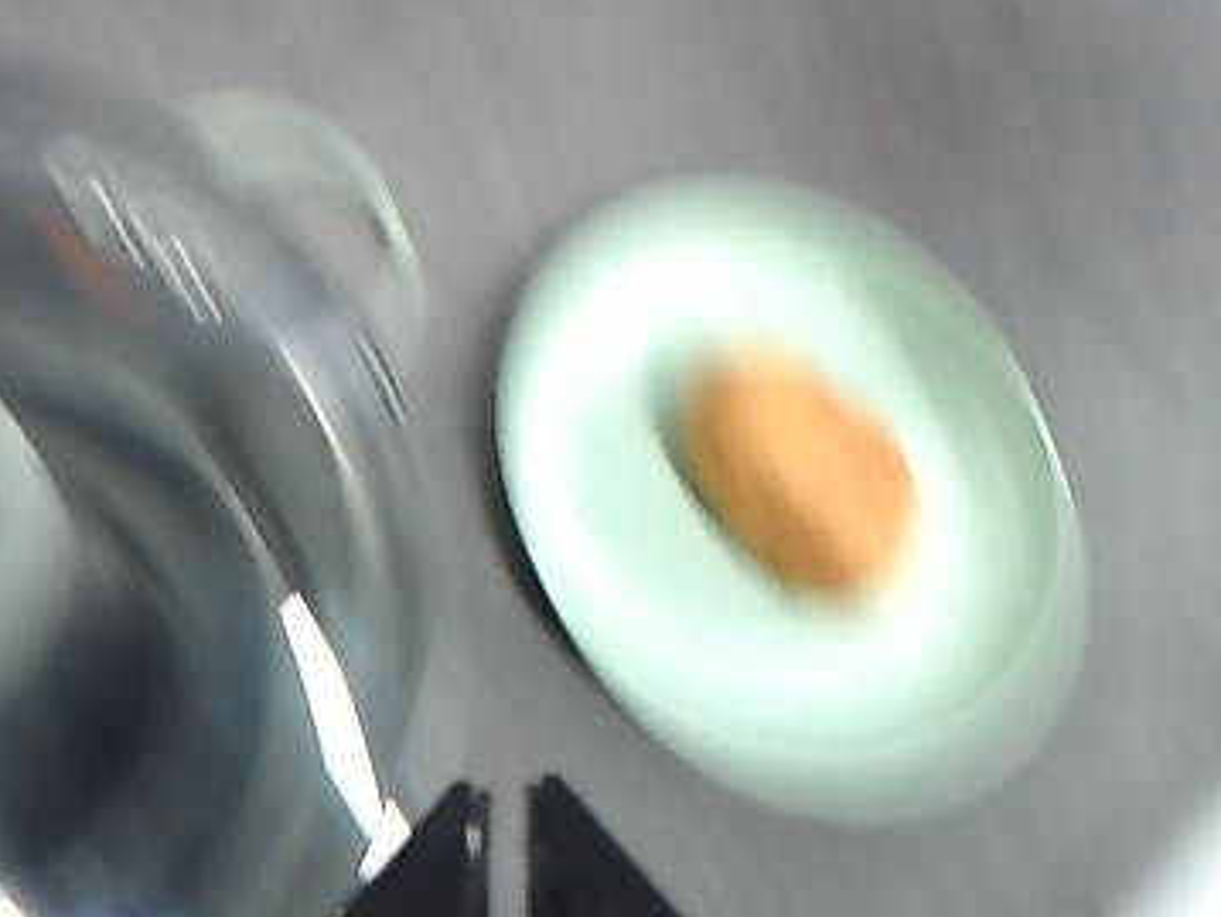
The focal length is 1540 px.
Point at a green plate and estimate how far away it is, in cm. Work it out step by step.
Location: (881, 707)
Edge pixels: (638, 191), (944, 804)
Apparent size = √((944 - 638)² + (804 - 191)²) = 685 px
Physical size ≈ 24.6 cm
Depth = focal length × physical size / apparent size = 1540 × 24.6 / 685 = 55.3 cm
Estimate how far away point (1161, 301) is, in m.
0.625
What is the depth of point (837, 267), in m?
0.580
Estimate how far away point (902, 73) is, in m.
0.639
